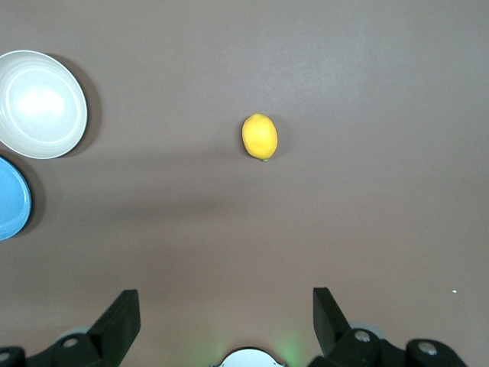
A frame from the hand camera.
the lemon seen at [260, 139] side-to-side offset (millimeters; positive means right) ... 41
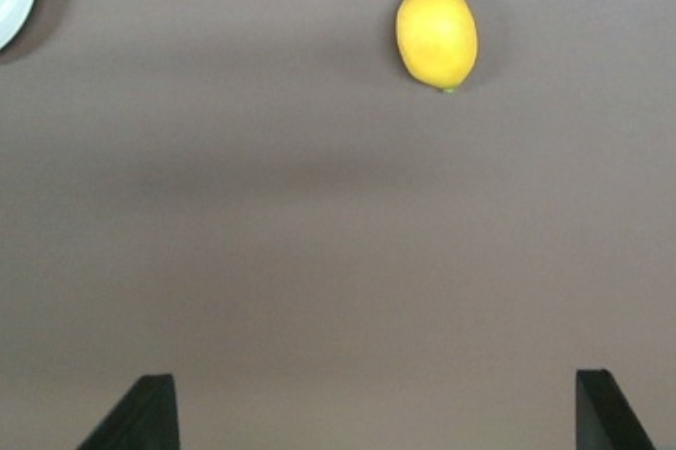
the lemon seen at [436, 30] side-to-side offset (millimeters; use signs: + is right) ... 25
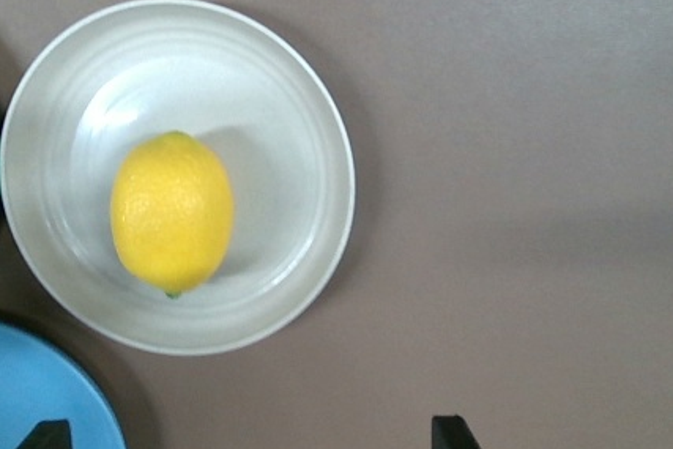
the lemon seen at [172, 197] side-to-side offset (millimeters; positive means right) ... -46
